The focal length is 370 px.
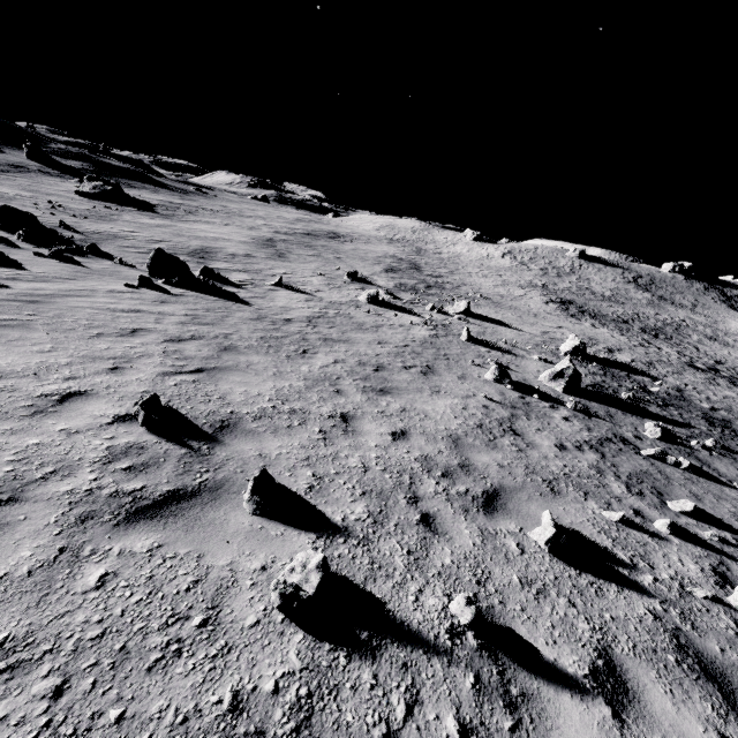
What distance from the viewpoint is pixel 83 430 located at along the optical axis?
446 centimetres

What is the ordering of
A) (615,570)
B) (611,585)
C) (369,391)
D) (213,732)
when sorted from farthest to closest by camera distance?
(369,391), (615,570), (611,585), (213,732)

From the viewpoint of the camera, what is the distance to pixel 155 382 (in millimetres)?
6309

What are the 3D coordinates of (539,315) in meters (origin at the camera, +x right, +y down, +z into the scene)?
(15.10, -4.76, 32.75)

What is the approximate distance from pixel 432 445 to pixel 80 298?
11.0 m

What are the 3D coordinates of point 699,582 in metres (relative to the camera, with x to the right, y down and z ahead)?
(4.11, 2.66, 4.59)

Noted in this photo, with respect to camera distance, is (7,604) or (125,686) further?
(7,604)

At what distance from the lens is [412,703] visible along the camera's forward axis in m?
2.43

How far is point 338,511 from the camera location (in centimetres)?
417

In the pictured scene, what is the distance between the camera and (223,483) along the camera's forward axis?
414 cm

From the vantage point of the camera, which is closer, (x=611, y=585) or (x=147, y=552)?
(x=147, y=552)

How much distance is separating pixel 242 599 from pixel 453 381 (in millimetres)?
9287

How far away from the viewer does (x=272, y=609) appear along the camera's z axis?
2.82 m

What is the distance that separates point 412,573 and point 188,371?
564 centimetres

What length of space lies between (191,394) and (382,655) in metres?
4.90

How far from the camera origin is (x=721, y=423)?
580 inches

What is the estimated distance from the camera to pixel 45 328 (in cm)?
772

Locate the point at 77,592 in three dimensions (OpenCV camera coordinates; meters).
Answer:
(-2.05, 1.57, 2.59)

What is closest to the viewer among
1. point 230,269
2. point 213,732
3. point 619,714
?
point 213,732

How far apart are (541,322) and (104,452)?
1197 inches

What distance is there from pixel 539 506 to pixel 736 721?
268 cm

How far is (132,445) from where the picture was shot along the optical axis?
441 cm

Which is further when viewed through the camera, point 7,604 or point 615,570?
point 615,570
